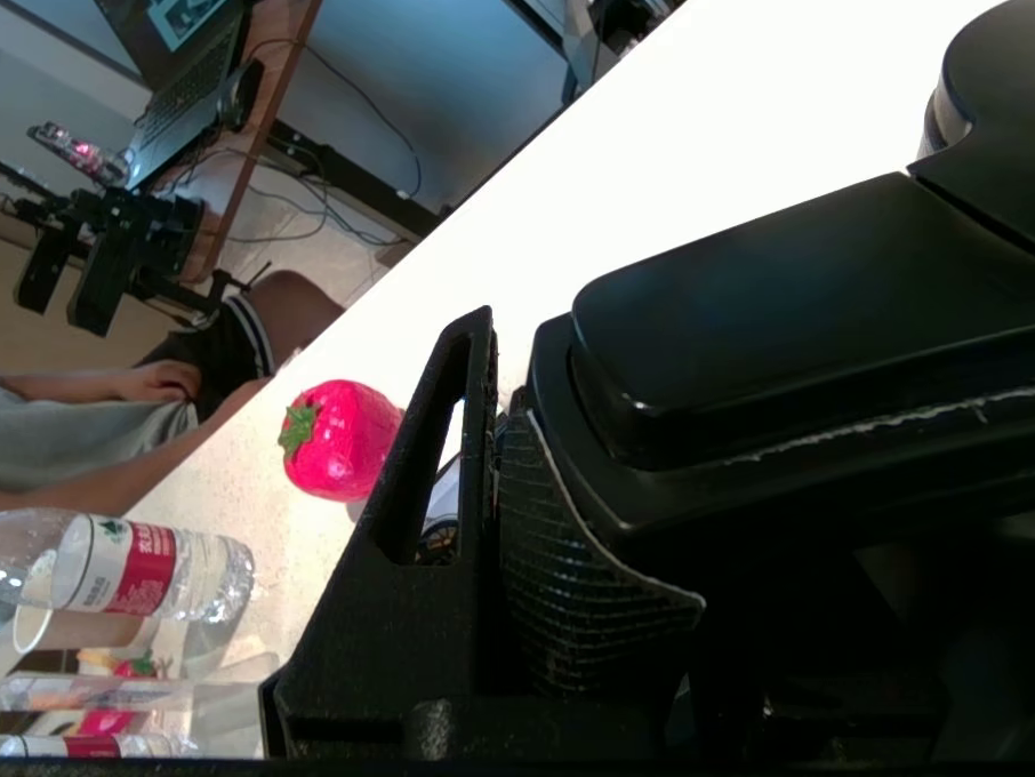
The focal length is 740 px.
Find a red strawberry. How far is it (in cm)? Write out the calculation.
Pixel: (338, 432)
Endpoints: (311, 493), (357, 383)
Apparent size = √((357 - 311)² + (493 - 383)²) = 119 px
True size ≈ 7.2 cm
Depth = focal length · true size / apparent size = 740 · 7.2 / 119 = 44.8 cm
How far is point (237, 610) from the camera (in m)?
0.552
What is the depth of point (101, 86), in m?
1.559
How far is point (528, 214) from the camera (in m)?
0.467
